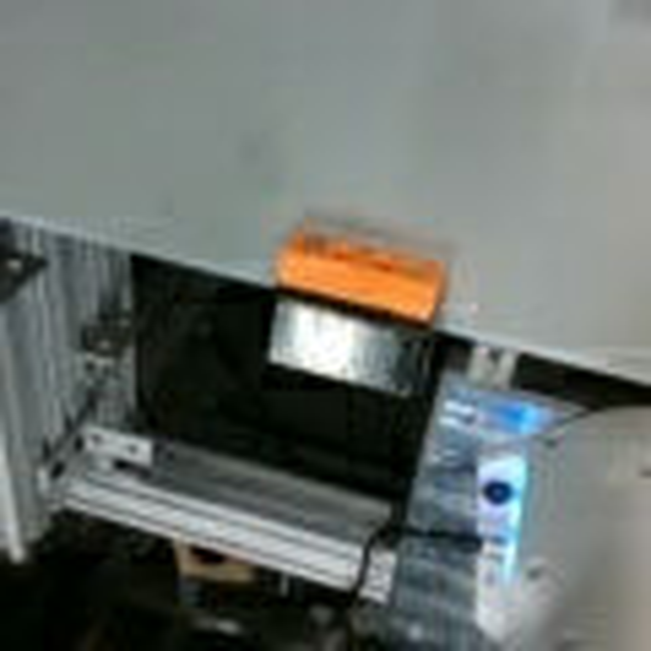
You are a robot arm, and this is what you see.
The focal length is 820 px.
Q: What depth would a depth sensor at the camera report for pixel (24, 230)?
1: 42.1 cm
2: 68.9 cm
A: 1: 42.1 cm
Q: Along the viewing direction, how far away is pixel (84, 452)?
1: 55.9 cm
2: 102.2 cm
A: 1: 55.9 cm
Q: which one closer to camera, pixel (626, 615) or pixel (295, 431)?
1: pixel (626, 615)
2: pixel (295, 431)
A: 1: pixel (626, 615)
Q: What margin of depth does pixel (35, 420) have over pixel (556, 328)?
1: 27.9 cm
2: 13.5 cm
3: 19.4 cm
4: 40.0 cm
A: 3: 19.4 cm
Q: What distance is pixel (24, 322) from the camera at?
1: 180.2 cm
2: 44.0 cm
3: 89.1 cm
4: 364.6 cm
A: 2: 44.0 cm
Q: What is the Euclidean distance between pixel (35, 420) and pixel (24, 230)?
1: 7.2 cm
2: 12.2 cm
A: 2: 12.2 cm
